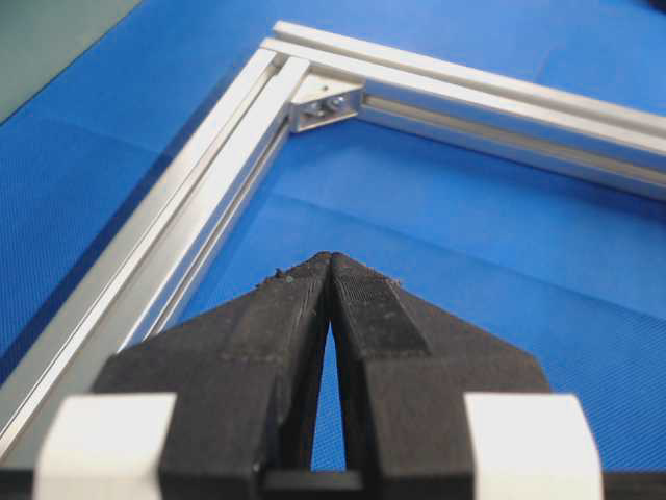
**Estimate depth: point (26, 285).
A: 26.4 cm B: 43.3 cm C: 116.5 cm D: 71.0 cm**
A

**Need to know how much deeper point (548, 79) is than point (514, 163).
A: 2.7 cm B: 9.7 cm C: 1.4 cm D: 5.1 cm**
D

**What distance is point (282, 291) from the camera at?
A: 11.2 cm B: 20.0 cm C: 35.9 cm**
A

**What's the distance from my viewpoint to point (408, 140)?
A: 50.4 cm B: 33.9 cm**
B

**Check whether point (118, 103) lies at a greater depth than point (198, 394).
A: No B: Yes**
B

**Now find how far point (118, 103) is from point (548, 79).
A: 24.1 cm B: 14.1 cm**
A

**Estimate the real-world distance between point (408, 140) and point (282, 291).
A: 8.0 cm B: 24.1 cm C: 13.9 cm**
B

